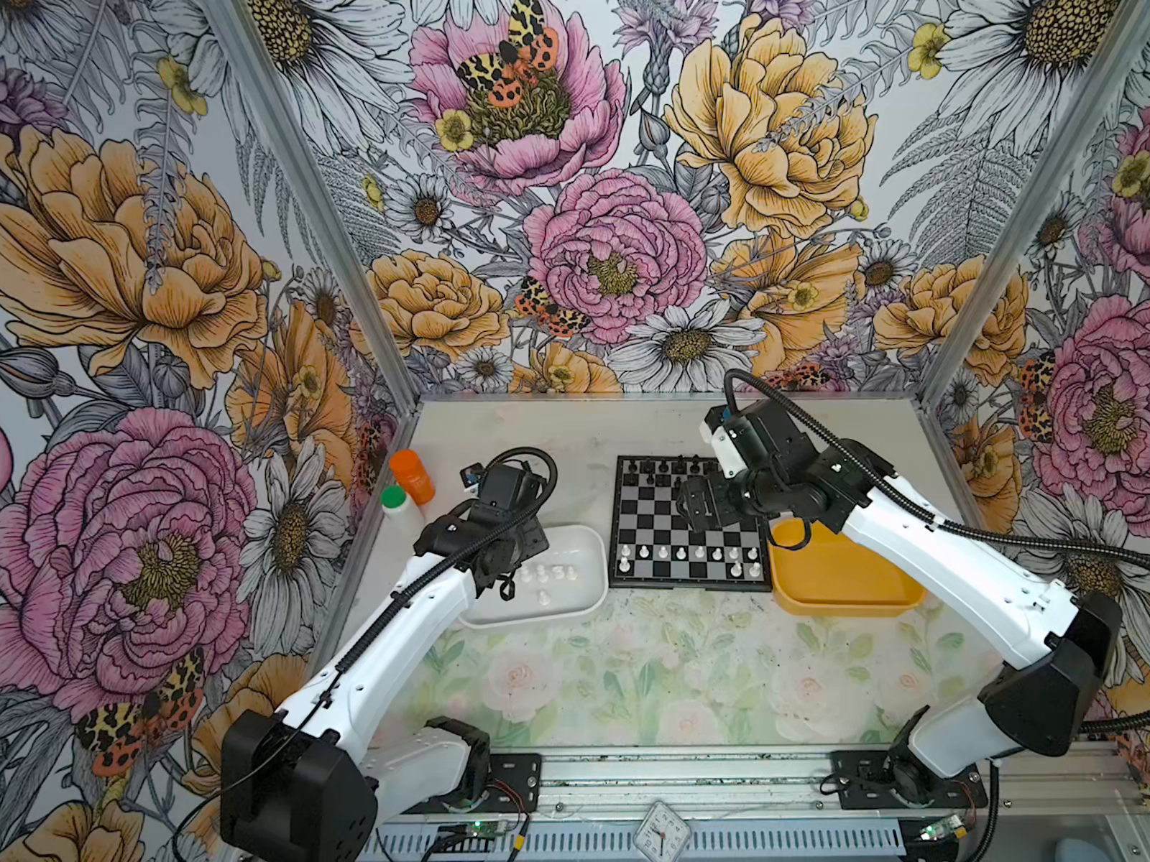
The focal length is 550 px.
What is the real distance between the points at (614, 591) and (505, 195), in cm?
70.9
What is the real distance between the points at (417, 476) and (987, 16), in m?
1.141
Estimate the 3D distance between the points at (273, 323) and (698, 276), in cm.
72.3
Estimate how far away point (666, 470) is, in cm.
109.3
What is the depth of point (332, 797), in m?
0.387
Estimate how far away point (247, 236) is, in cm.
77.8
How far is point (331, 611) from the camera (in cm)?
96.1
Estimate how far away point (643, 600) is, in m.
0.930
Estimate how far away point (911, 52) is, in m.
0.791
